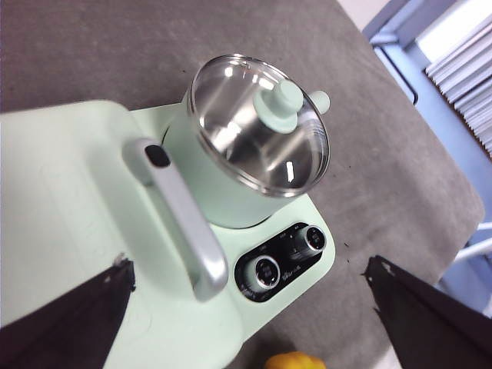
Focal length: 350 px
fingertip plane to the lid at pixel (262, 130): 233 mm.
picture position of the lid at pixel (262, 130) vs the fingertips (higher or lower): Higher.
